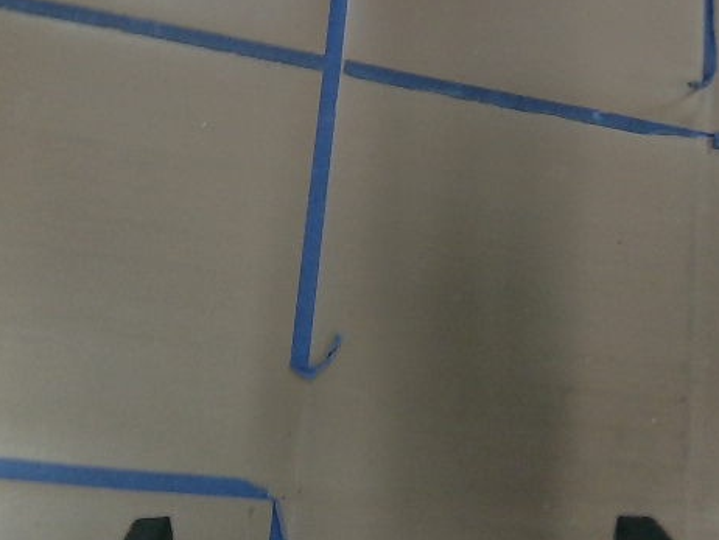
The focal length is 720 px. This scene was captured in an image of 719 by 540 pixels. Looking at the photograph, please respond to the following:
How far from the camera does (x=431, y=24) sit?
1.419 ft

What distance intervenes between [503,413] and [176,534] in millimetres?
187

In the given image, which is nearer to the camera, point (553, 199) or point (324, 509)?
point (324, 509)

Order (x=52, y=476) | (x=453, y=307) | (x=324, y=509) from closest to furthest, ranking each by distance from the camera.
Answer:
(x=52, y=476) < (x=324, y=509) < (x=453, y=307)

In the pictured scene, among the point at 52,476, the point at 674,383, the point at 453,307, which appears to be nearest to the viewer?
the point at 52,476

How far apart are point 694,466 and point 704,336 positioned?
0.078 metres

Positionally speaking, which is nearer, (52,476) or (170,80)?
(52,476)

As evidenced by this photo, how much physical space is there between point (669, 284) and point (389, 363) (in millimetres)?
185

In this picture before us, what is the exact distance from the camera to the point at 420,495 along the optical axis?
0.392m

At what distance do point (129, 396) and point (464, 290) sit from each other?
0.191 meters

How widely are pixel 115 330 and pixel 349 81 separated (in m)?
0.189

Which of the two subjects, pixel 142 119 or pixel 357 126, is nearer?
pixel 142 119

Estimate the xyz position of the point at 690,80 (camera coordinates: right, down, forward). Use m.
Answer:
(0.214, -0.123, 0.471)

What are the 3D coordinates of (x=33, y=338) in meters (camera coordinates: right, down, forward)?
(-0.162, 0.034, 0.356)

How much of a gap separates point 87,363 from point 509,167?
260 millimetres

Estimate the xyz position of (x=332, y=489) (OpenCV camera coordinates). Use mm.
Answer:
(-14, 116, 381)

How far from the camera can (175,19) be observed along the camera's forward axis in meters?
0.396

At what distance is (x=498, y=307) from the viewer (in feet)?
1.369

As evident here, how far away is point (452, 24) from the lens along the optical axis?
1.429 feet

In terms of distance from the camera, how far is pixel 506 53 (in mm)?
442

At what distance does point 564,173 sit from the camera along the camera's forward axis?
0.439 m

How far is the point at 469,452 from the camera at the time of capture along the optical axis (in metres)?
0.401

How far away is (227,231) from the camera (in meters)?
0.386
